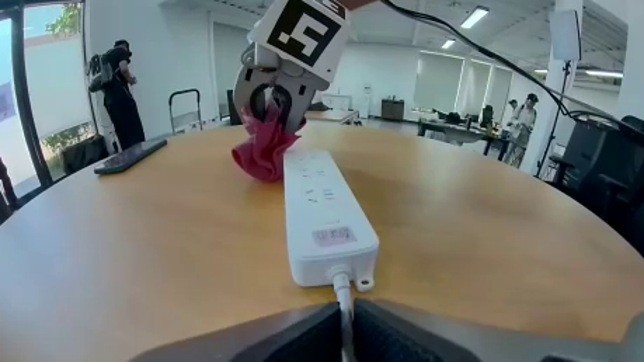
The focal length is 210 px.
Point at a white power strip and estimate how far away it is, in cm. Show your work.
Position in the image: (322, 218)
Endpoints: (285, 220), (368, 220)
Span in the image = 368 - 285 = 83 px
Real span ≈ 5.9 cm
Depth = focal length × real span / span in the image = 210 × 5.9 / 83 = 14.9 cm
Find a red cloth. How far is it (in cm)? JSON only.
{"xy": [265, 148], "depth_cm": 23.8}
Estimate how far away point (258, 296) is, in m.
0.119
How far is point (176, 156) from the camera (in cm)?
30.7
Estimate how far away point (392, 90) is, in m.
4.630
